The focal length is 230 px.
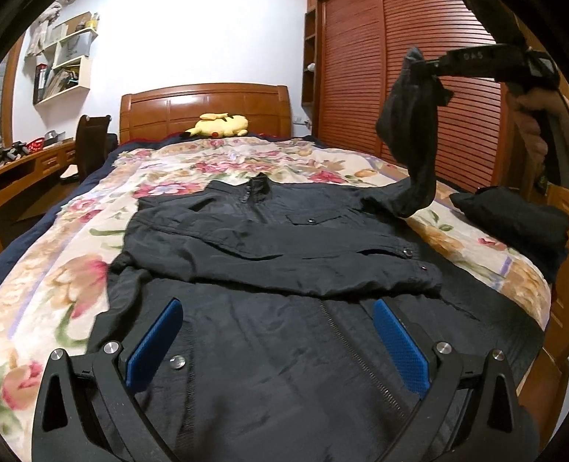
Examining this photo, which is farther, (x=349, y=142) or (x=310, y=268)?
(x=349, y=142)

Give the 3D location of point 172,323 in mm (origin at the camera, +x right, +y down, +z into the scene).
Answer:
(-51, 43, 89)

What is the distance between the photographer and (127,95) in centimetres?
127.0

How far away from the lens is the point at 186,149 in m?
1.295

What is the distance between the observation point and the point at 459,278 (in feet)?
0.913

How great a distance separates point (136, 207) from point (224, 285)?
0.390 meters

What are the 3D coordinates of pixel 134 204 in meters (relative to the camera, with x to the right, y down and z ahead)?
(-0.388, -0.072, 0.498)

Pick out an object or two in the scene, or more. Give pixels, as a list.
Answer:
- flowered bed (54, 269)

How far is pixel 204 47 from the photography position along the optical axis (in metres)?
1.354

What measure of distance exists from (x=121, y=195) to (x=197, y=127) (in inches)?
43.68

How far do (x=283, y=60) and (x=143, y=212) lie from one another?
1973 mm

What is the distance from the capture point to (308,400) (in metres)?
0.133

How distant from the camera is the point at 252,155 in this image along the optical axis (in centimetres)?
113.3

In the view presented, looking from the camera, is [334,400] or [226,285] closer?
[334,400]

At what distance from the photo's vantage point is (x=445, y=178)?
78.4cm

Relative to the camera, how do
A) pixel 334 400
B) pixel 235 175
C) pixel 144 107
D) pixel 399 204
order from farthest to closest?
pixel 144 107
pixel 235 175
pixel 399 204
pixel 334 400

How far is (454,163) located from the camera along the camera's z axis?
72.3cm

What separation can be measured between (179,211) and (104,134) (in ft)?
4.224
